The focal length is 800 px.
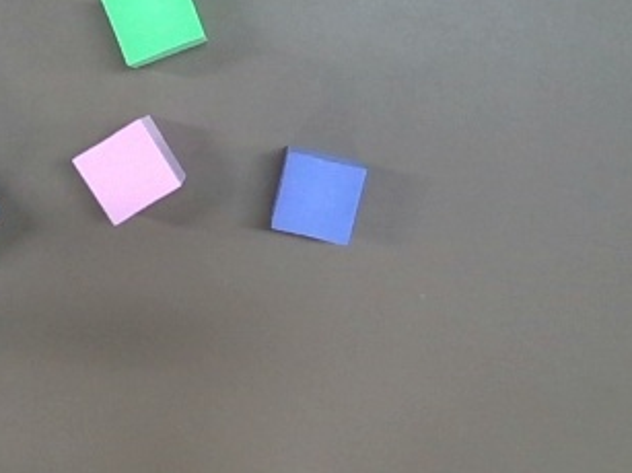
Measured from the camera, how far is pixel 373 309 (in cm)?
67.9

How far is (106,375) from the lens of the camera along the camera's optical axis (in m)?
0.677

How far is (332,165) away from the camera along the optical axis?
59.5cm

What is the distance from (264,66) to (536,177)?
23.7 cm

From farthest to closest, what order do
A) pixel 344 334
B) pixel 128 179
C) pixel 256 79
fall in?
pixel 344 334
pixel 256 79
pixel 128 179

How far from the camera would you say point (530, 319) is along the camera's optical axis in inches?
27.10

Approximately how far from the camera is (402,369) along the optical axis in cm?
69.1

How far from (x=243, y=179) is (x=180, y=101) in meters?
0.082

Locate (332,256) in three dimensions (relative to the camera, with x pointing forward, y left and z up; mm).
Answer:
(669, -12, -16)

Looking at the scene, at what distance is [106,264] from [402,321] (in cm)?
25.4

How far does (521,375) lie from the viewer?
69.7 cm

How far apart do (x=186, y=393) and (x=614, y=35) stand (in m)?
0.454

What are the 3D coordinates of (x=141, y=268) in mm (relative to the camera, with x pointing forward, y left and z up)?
(661, 148, -27)

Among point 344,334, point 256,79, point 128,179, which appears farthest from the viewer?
point 344,334

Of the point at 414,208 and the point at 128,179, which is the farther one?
the point at 414,208

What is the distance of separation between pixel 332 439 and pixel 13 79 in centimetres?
40.7

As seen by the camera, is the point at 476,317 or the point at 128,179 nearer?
the point at 128,179

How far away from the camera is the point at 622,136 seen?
662 millimetres

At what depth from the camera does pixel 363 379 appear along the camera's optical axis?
690mm

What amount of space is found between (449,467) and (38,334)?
0.374m

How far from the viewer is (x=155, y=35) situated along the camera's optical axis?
569mm

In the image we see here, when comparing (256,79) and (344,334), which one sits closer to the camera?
(256,79)

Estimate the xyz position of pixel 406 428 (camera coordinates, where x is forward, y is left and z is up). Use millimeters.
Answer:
(701, -76, -165)
